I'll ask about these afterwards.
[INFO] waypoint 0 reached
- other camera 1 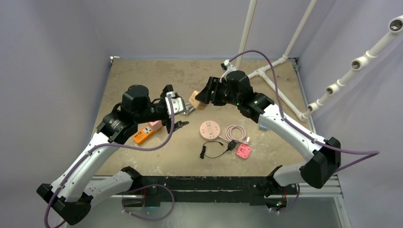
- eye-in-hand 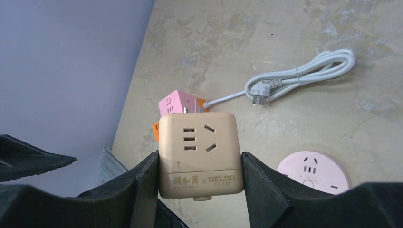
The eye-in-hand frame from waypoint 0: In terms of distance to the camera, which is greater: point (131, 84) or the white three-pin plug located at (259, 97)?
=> point (131, 84)
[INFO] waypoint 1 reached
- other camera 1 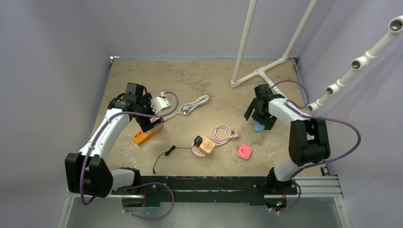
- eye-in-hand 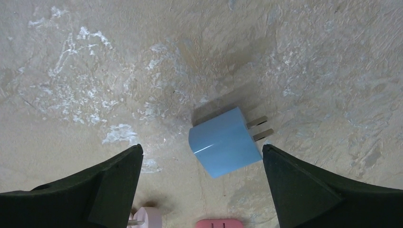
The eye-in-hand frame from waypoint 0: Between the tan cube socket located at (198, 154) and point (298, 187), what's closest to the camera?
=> point (298, 187)
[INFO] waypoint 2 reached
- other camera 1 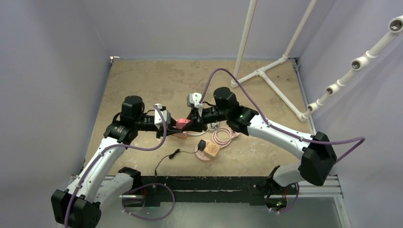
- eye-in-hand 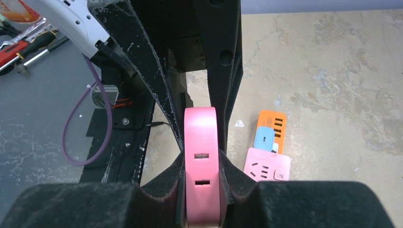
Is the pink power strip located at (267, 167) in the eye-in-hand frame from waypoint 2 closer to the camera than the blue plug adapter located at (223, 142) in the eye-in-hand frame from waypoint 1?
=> No
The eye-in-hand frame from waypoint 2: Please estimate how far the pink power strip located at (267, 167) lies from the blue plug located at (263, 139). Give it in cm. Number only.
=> 5.4
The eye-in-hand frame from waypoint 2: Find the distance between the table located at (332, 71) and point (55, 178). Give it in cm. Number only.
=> 60.3
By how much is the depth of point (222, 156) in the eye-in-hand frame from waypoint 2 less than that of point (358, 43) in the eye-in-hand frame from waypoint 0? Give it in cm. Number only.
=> 19.5
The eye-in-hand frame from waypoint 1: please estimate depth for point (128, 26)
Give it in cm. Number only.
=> 13.2
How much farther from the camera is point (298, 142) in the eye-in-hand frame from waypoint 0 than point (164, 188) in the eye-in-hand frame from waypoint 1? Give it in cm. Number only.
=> 14.1
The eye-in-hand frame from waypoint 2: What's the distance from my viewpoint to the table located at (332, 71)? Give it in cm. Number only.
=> 44.9
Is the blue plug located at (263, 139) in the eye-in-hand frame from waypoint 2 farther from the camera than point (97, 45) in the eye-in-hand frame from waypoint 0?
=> No
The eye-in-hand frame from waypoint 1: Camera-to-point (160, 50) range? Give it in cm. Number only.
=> 13.9
